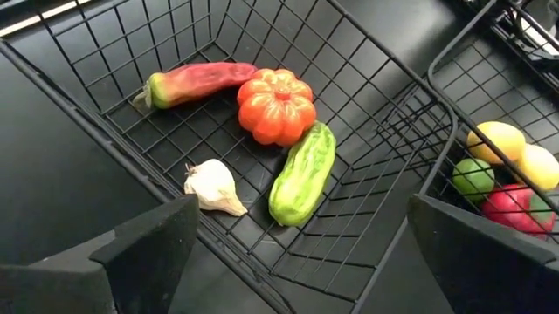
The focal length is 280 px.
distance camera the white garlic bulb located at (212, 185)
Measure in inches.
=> 9.6 in
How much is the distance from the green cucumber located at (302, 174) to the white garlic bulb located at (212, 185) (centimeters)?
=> 8.1 cm
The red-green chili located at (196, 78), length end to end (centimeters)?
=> 12.5 cm
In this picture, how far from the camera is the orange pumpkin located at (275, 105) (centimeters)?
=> 26.6 cm
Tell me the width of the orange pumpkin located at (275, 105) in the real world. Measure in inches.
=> 2.9 in
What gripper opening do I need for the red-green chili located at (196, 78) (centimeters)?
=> 3.7 cm
